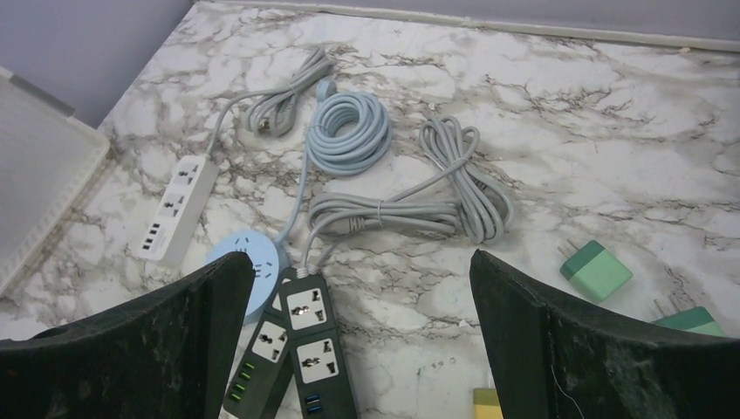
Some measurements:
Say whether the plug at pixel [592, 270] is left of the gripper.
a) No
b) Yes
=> a
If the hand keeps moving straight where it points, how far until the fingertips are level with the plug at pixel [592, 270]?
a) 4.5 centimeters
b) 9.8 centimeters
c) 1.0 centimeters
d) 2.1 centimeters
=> b
